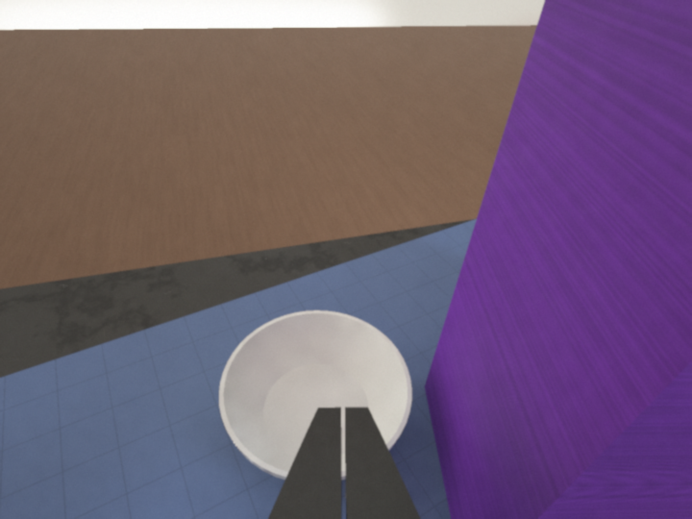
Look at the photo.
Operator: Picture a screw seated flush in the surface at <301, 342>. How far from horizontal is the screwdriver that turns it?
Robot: 41 deg
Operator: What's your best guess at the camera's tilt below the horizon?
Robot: 40 deg
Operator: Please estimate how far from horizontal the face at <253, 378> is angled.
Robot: 47 deg
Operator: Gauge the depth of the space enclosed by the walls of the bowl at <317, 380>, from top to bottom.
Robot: 2.2 cm
